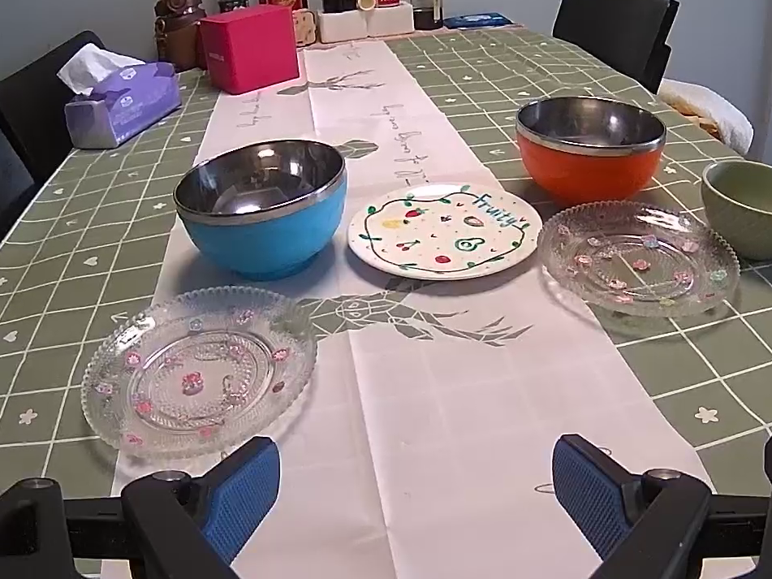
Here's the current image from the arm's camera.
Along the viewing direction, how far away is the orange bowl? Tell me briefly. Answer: Approximately 0.432 m.
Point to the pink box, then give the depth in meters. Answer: (248, 47), 0.827 m
